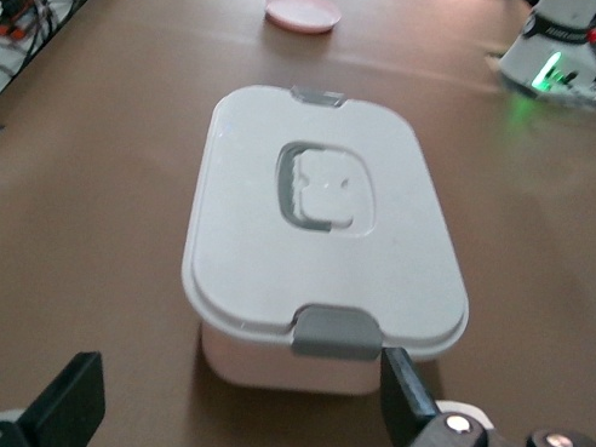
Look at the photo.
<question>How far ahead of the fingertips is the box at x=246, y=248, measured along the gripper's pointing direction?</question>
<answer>21.6 centimetres</answer>
